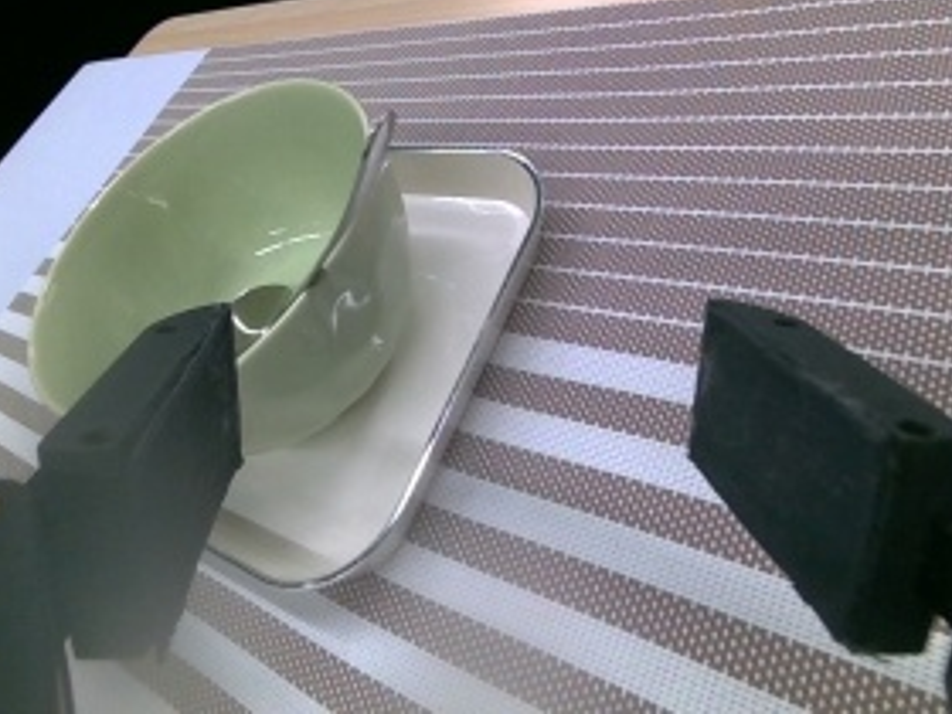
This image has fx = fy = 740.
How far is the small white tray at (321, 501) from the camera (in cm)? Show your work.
Physical size ≈ 15.0 cm
Edge pixels: (280, 586), (491, 152)
Apparent size = √((491 − 280)² + (586 − 152)²) = 483 px
Depth = focal length × physical size ÷ apparent size = 740 × 15.0 ÷ 483 = 23.0 cm
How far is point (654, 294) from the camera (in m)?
0.208
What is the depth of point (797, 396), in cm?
7.9
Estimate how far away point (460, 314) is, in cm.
23.3
